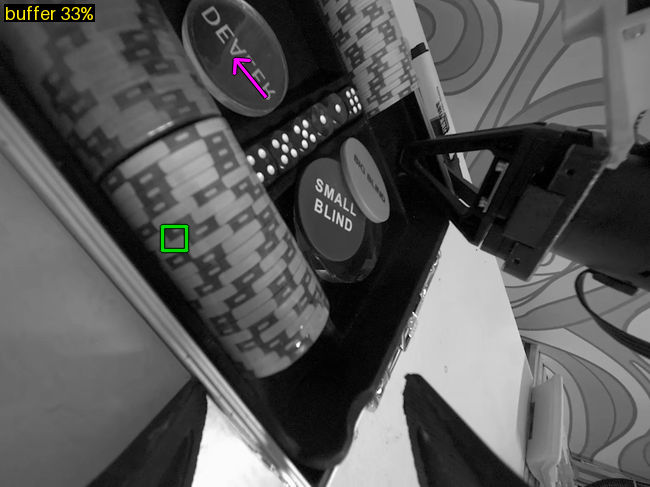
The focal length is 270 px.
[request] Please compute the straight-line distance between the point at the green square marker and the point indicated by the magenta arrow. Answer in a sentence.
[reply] As the crow flies, the point at the green square marker to the point indicated by the magenta arrow is 8.2 cm.
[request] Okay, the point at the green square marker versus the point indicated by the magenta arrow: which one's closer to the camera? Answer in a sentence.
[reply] Comparing the point at the green square marker and the point indicated by the magenta arrow, the smaller distance from the camera belongs to the point at the green square marker.
